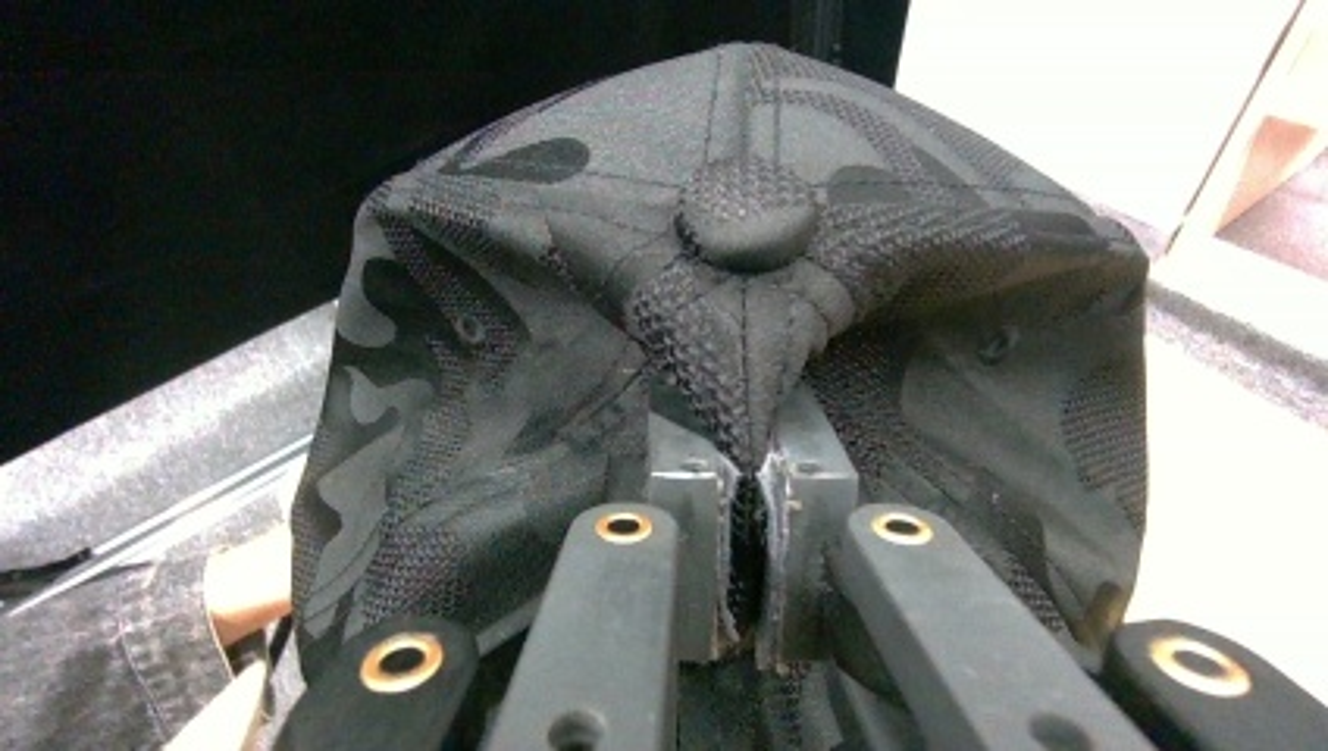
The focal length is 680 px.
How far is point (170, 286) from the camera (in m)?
1.320
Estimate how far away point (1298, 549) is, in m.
0.396
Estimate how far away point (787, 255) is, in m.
0.095
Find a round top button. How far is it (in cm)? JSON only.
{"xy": [750, 201], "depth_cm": 9.5}
